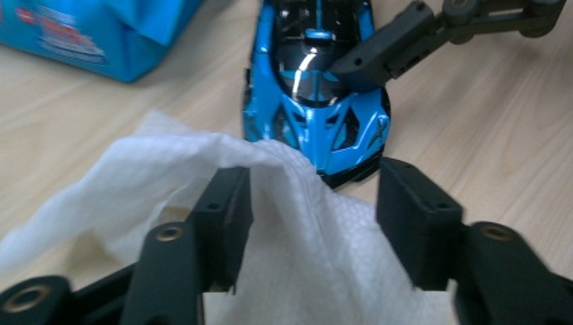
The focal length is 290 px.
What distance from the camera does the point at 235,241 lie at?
7.2 cm

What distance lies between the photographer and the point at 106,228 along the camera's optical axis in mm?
101

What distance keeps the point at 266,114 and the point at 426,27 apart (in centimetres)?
6.9

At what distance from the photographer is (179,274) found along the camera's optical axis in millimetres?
55

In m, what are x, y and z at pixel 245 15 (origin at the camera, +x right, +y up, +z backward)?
(-0.027, 0.094, -0.186)

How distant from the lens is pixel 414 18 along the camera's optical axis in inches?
4.12

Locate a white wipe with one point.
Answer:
(280,215)

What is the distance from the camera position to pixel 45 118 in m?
0.147

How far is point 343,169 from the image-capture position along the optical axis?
12.7 centimetres

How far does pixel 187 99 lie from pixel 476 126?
0.517ft

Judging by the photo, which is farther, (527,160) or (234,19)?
(234,19)

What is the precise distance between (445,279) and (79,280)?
0.130 m

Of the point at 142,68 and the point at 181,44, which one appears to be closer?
the point at 142,68

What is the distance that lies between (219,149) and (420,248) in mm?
61

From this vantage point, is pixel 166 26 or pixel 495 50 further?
pixel 495 50

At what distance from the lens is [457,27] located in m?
0.103

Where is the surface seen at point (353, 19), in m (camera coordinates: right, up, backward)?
(0.033, 0.071, -0.145)

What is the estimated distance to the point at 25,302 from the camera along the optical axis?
5.0cm
